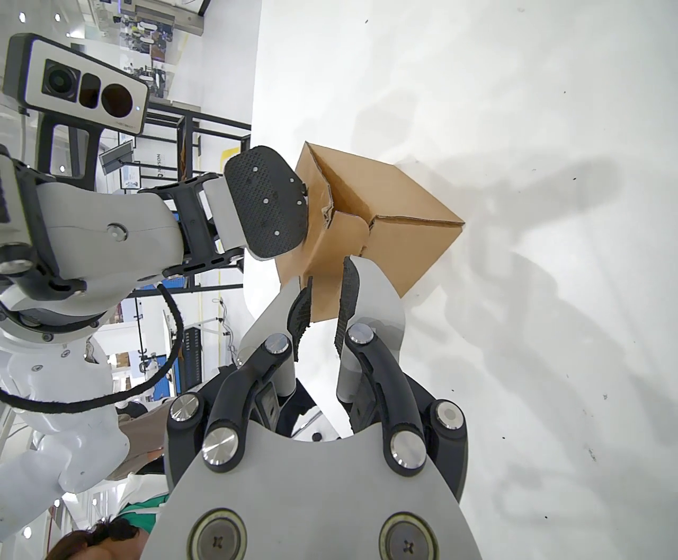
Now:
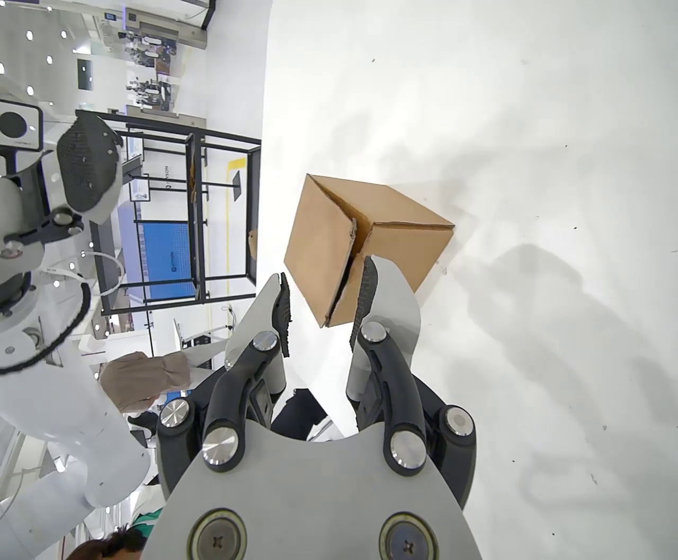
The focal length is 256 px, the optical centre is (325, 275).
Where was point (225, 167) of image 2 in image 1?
[219, 157]
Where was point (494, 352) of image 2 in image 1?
[483, 320]
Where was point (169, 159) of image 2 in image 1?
[162, 147]
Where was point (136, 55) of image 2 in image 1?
[131, 41]
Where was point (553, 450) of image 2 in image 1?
[545, 423]
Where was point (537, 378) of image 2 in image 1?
[528, 345]
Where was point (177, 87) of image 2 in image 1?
[172, 75]
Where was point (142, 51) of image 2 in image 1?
[137, 37]
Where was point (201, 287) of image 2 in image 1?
[190, 275]
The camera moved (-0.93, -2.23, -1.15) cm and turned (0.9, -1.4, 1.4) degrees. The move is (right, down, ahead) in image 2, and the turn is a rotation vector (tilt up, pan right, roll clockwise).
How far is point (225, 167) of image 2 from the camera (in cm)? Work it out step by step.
In image 1: (219, 157)
Lens distortion: small
Without the rotation = (219, 157) rotated by (-0.9, 1.4, -1.4) degrees = (224, 165)
Shift in y = 165 - 167 = -2 px, too small to triangulate
Depth ≈ 286.2 cm
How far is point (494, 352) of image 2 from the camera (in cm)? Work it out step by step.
In image 1: (483, 320)
Lens distortion: too large to triangulate
Depth ≈ 15.7 cm
